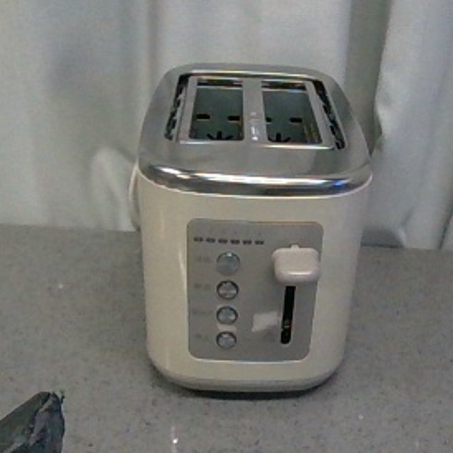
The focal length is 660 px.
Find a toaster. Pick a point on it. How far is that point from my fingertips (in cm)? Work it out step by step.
Where the fingertips would meet: pixel (336, 415), depth ≈ 10.2 cm
Toaster: pixel (253, 174), depth ≈ 39.3 cm
Ahead = object depth - fingertip depth = 39.3 - 10.2 = 29.1 cm
Right of the fingertips ≈ -1.9 cm
Down from the fingertips ≈ -9.1 cm
Straight-line distance = √(ahead² + right² + down²) = √(29.1² + (-1.9)² + (-9.1)²) = 30.5 cm
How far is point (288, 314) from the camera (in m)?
0.443
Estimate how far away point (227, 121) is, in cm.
55.7
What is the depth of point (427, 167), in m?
0.657
